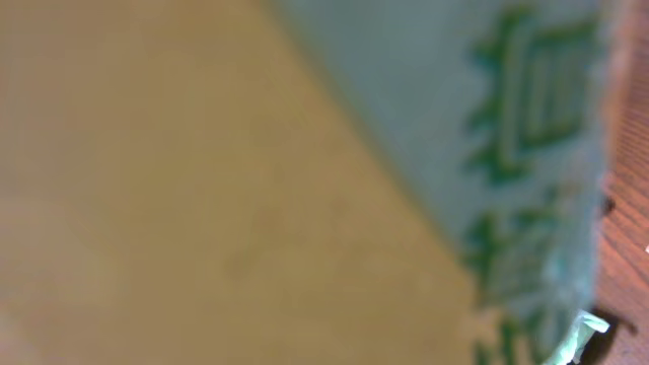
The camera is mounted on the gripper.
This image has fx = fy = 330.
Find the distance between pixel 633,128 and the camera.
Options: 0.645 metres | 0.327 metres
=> 0.327 metres
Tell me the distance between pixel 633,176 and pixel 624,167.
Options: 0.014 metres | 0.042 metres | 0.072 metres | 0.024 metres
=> 0.014 metres
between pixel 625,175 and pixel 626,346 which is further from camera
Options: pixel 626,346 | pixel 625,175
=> pixel 625,175
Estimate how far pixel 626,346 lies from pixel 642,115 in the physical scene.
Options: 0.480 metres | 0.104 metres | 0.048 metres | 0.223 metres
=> 0.223 metres
